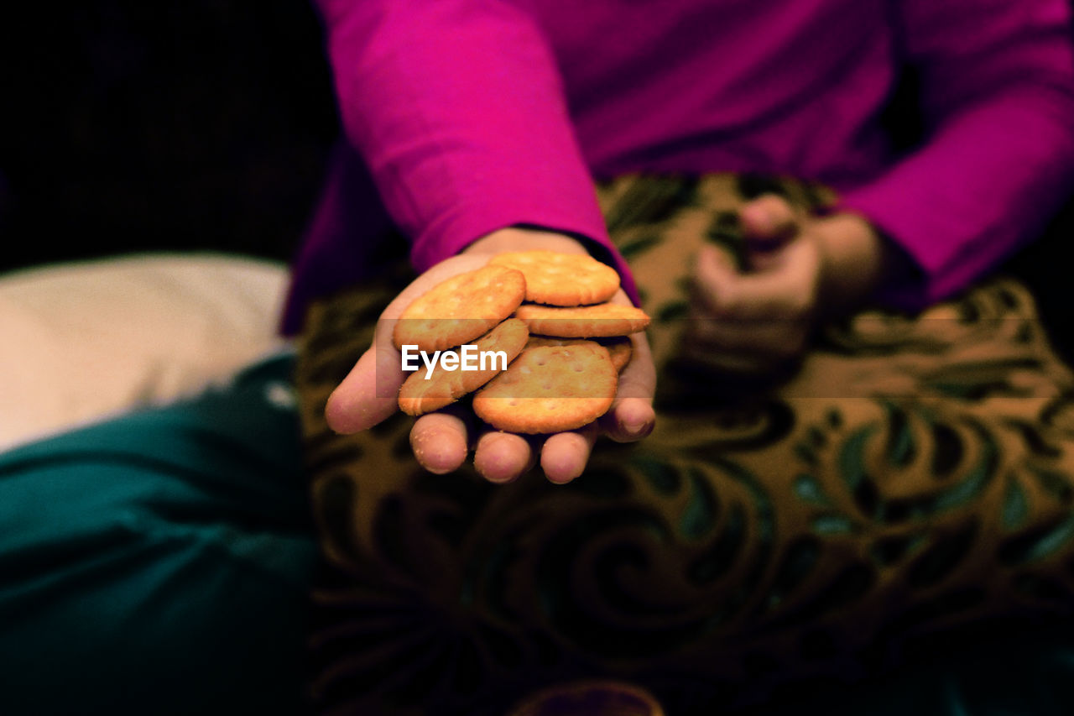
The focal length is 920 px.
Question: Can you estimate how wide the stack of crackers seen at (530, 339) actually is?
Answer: 85mm

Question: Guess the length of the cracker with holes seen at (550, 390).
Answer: 49mm

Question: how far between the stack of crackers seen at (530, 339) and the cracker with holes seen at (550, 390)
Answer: 26mm

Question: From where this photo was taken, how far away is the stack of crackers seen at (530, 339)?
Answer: 323mm

